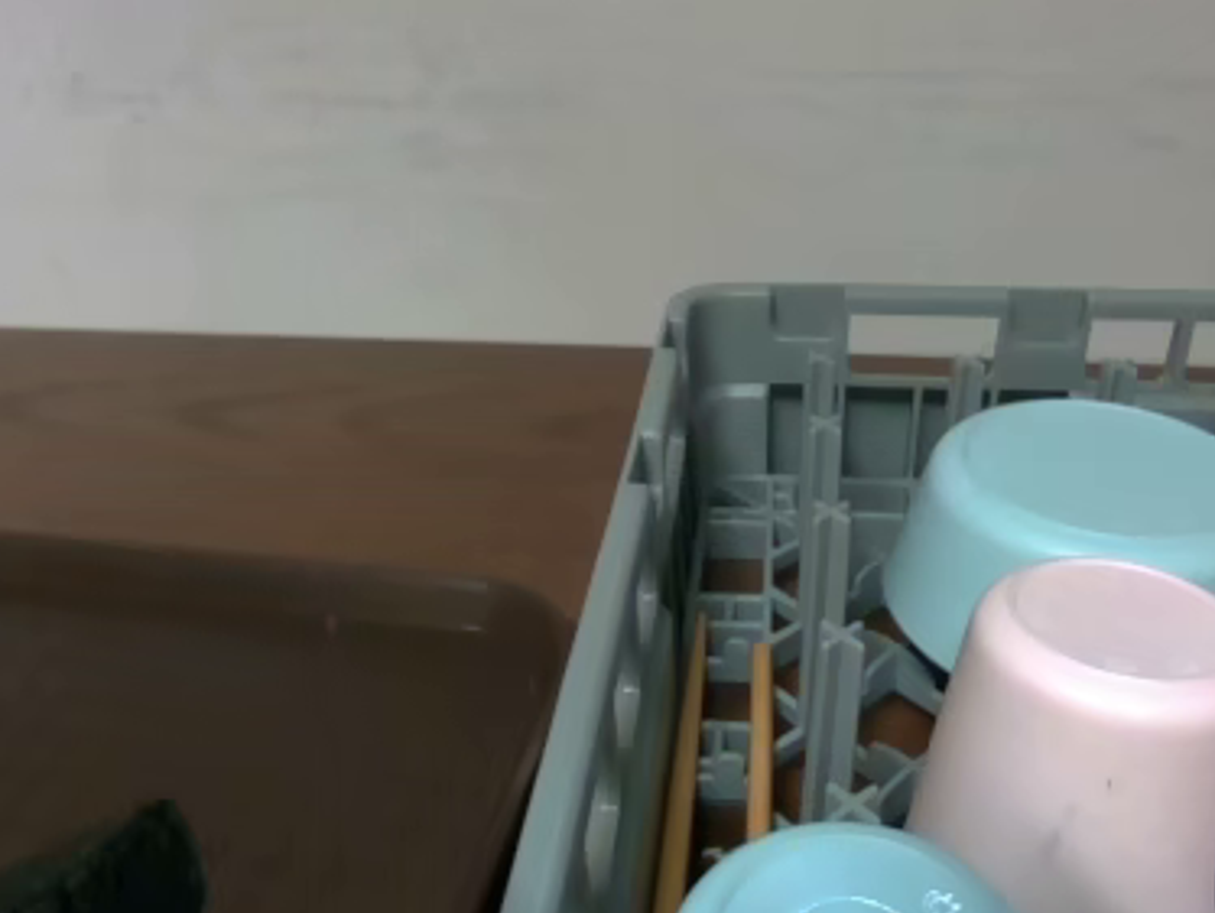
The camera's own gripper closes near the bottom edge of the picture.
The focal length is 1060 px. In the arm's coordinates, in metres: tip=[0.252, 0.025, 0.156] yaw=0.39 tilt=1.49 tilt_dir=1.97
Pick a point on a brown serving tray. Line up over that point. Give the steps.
Brown serving tray: at (14, 683)
Spot straight below the gripper: below the picture
Gap right in the picture ≈ -0.244 m
Gap up in the picture ≈ 0.220 m
Picture right, in the arm's axes = (cos(yaw), sin(yaw)) = (cos(0.39), sin(0.39)) = (0.925, 0.380)
Picture up, in the arm's axes = (-sin(yaw), cos(yaw)) = (-0.380, 0.925)
Move = gap right * picture right + gap up * picture up = -0.244 * (0.925, 0.380) + 0.220 * (-0.380, 0.925) = (-0.309, 0.111) m
Goal = tip + move = (0.252, 0.025) + (-0.309, 0.111) = (-0.057, 0.136) m
Distance to move = sqrt((-0.309)^2 + 0.111^2) = 0.328 m
Lined up before moving (within 0.02 m)? 0.328 >= 0.02, so no
